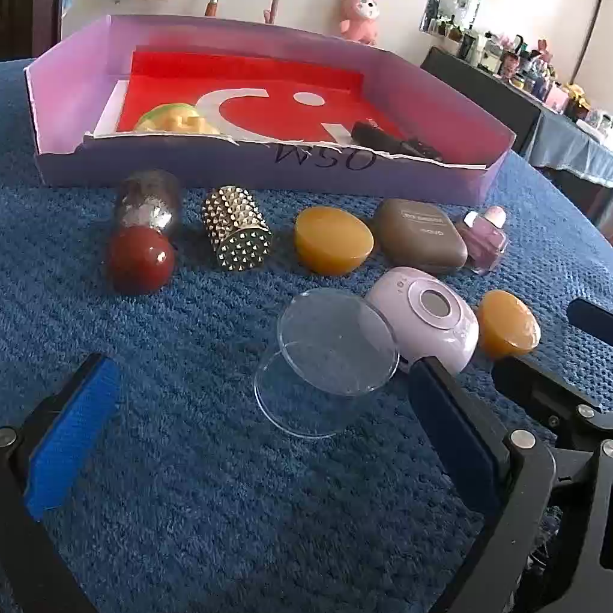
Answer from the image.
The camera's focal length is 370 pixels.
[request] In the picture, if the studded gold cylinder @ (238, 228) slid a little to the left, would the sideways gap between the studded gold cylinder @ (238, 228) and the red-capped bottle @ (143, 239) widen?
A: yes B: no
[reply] B
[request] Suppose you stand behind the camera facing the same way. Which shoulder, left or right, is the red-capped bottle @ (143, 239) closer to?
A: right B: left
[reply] B
